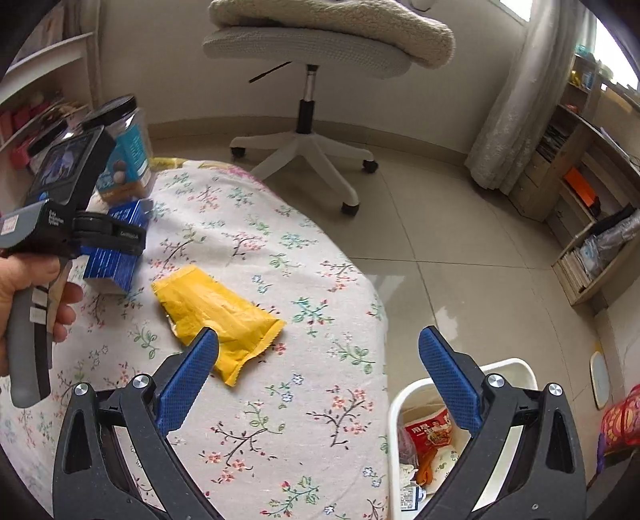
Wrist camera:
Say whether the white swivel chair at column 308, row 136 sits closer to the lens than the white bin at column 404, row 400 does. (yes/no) No
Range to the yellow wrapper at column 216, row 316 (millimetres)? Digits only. 199
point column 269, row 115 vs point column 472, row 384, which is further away point column 269, row 115
